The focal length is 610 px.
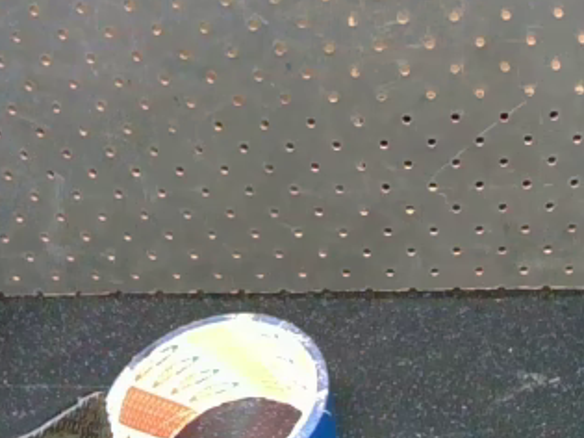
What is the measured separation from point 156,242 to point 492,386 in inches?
8.29

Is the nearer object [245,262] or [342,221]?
[342,221]

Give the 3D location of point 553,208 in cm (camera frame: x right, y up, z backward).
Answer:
(14.4, 0.6, -31.7)

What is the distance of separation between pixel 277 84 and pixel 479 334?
172 mm

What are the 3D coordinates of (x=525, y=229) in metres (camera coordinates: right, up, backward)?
(0.131, -0.006, -0.325)

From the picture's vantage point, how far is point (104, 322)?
381mm

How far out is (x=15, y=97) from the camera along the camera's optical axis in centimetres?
36.2

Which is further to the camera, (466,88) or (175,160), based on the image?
(175,160)

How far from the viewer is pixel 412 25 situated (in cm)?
29.8

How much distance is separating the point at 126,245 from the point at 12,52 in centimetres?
12.2

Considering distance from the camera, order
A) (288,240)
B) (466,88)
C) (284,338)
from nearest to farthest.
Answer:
1. (284,338)
2. (466,88)
3. (288,240)

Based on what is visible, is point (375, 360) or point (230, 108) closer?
point (375, 360)

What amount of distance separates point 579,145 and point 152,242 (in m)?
0.251

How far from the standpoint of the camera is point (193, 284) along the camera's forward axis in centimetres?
38.5

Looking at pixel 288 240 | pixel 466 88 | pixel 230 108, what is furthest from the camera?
pixel 288 240

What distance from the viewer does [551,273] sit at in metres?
0.331

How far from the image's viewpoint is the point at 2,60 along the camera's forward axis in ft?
1.166

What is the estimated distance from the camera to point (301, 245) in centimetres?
35.9

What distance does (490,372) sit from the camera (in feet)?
0.965

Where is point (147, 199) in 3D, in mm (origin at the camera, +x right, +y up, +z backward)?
(-81, 11, -369)

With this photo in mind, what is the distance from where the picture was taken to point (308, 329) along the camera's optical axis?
0.344 metres

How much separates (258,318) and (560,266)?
0.586ft

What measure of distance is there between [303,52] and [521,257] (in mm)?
165
